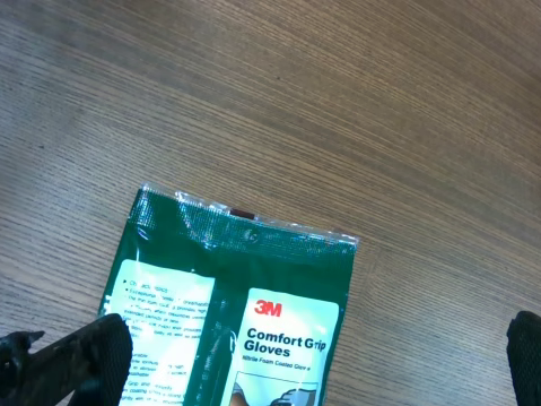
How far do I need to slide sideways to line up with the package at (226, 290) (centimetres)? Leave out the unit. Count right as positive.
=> -5.4
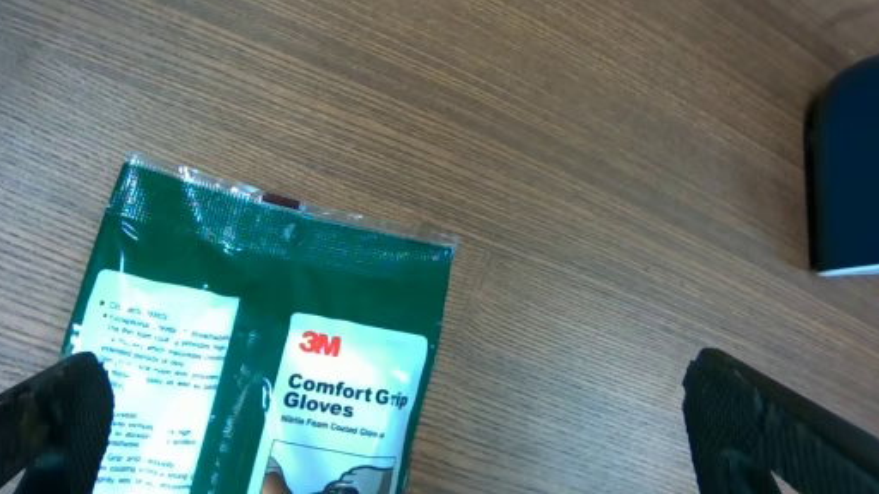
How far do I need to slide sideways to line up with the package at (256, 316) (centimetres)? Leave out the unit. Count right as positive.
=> -5.4
